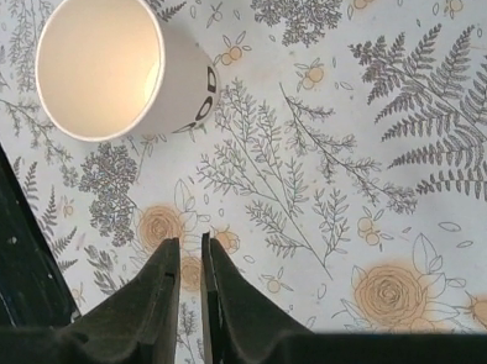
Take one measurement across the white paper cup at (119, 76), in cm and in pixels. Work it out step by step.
True size ~ 8.3 cm
Edge pixels: (70, 135), (164, 24)
Apparent size = sqrt((164 - 70)**2 + (135 - 24)**2) = 145 px
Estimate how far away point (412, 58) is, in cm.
30.1
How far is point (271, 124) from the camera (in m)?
0.342
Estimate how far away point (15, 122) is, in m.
0.445
